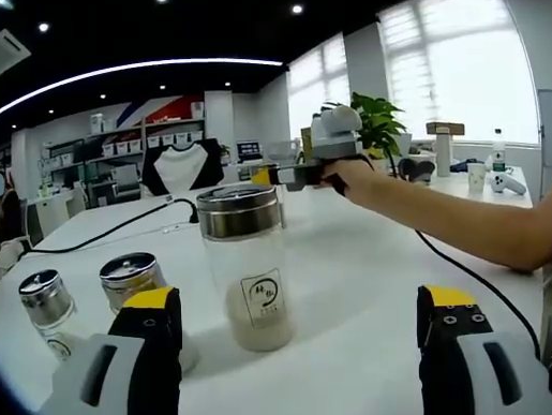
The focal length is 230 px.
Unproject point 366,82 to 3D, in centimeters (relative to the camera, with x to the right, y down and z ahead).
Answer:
(111.4, -158.9, 237.5)

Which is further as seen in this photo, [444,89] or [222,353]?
[444,89]

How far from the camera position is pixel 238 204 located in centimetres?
12.7

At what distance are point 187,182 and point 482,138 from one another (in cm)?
241.7

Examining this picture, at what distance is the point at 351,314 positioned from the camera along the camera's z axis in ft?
0.592

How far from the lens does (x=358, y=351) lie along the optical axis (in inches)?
5.40

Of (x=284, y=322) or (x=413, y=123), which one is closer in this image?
(x=284, y=322)

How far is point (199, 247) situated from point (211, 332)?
215 mm

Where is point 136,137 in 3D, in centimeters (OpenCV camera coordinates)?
(-318.6, -147.6, 420.6)

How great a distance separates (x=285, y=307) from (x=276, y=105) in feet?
16.321

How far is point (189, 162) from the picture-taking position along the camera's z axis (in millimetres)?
1143

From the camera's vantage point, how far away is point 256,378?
126mm

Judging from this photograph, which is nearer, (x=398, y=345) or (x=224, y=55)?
(x=398, y=345)

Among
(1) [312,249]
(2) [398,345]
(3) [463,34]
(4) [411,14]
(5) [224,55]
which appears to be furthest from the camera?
(5) [224,55]

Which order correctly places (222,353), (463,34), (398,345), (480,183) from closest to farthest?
(398,345) < (222,353) < (480,183) < (463,34)

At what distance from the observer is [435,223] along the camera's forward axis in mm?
206

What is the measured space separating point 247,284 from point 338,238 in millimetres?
251

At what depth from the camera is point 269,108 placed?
4836 millimetres

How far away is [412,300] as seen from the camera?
0.577ft

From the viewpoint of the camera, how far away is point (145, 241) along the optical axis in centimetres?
40.7

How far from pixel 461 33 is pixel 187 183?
2.724 m

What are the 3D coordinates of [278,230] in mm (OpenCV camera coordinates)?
(1, 14, 144)

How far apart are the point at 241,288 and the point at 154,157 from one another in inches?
48.66
